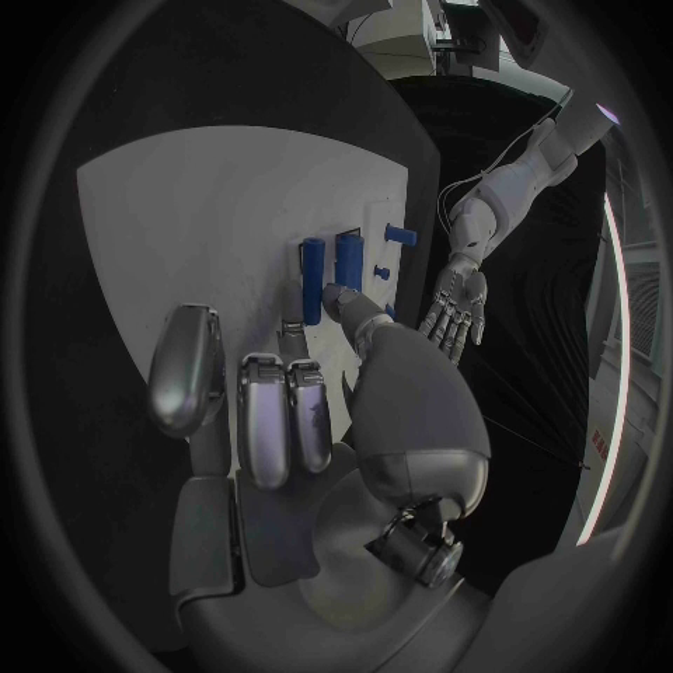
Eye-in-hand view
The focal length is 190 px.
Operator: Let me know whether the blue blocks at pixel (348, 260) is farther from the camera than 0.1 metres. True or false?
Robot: true
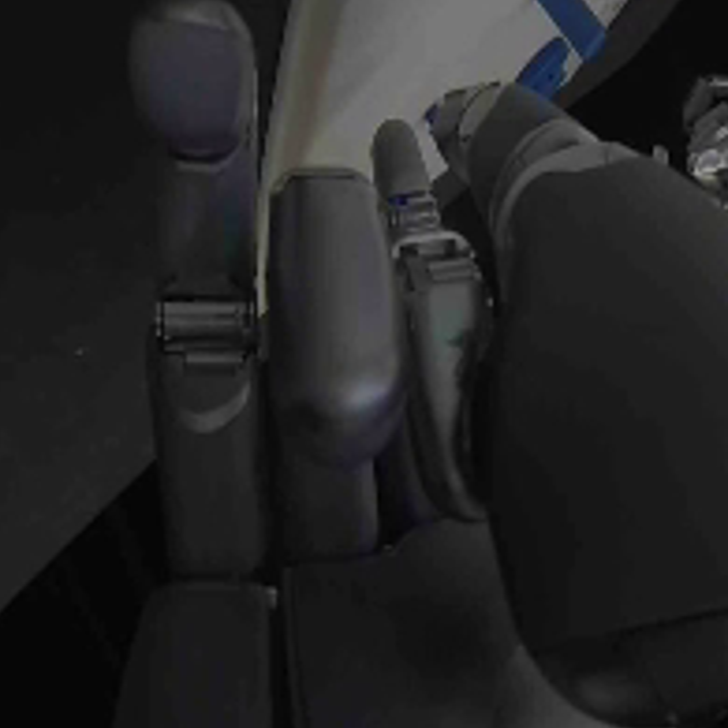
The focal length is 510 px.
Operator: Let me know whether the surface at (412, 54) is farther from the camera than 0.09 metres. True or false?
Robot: true
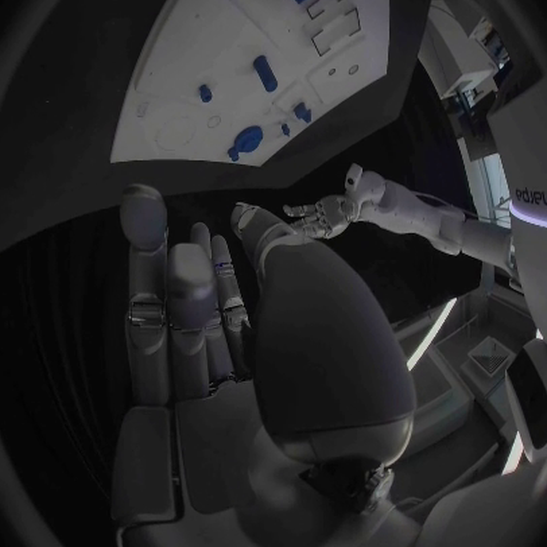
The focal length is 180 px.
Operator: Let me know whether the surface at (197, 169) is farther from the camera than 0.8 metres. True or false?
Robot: false
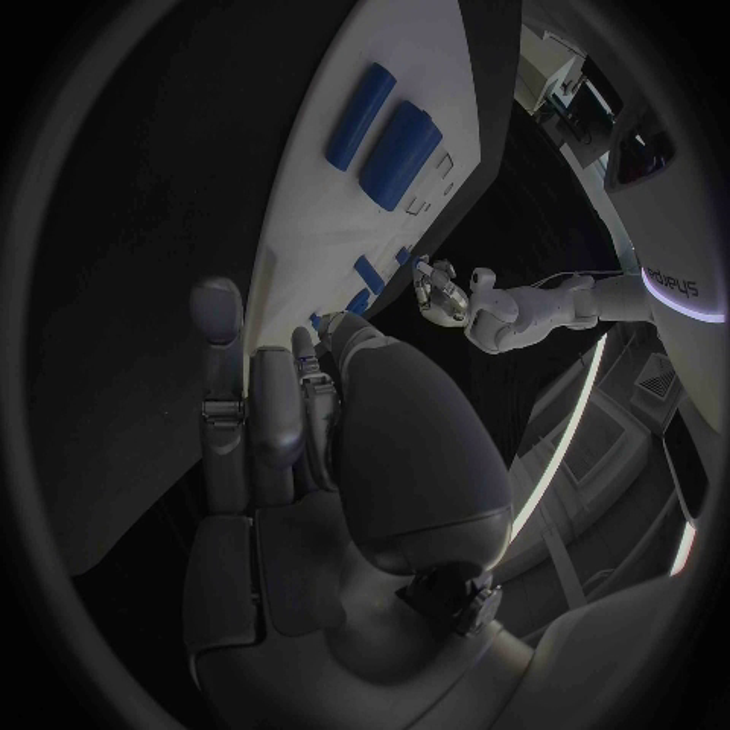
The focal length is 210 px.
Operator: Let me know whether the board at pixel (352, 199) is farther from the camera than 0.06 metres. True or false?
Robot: true
